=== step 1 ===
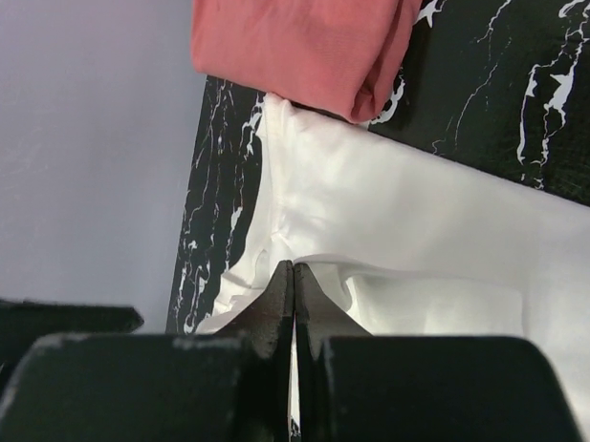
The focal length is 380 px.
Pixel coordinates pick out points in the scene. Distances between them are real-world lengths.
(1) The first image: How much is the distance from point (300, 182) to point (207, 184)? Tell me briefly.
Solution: 6.5 in
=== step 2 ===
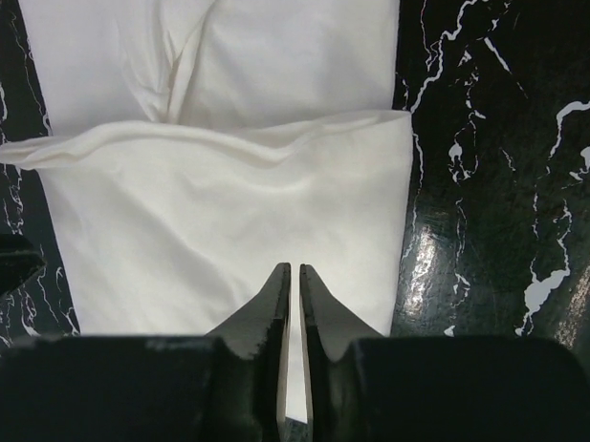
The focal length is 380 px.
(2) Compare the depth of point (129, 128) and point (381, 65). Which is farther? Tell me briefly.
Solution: Point (129, 128), by depth.
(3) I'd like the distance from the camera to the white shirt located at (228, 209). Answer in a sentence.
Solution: It's roughly 8.4 in from the lens.
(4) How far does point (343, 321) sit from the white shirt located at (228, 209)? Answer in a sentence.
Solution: It's about 5.5 in.
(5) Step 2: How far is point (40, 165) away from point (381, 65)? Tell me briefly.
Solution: Somewhere around 8.4 in.
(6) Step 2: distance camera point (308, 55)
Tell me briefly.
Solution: Roughly 7.2 in from the viewpoint.
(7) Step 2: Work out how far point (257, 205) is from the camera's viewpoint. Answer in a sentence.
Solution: I'd estimate 8.1 in.
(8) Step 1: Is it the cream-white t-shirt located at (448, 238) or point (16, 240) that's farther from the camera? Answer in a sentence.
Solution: Point (16, 240) is deeper.
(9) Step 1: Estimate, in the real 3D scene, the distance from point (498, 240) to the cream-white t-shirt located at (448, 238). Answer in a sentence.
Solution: It's about 1.0 in.
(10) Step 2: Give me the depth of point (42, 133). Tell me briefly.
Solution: 10.7 in.
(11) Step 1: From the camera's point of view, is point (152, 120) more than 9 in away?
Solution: Yes
